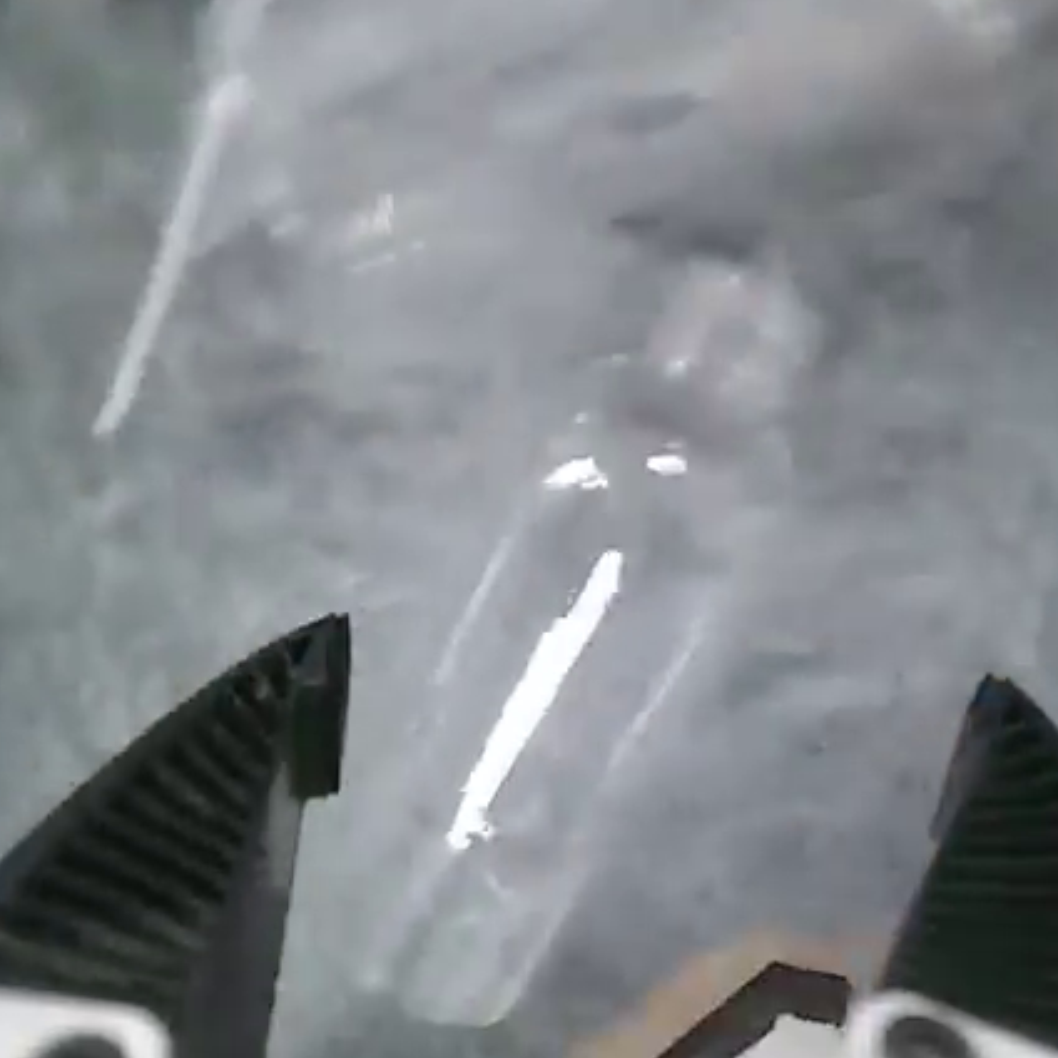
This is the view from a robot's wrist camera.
What's the physical length of the bare bottle? Use meters.
=> approx. 0.141 metres
I'm curious how wide the bare bottle is. Use meters.
=> approx. 0.035 metres
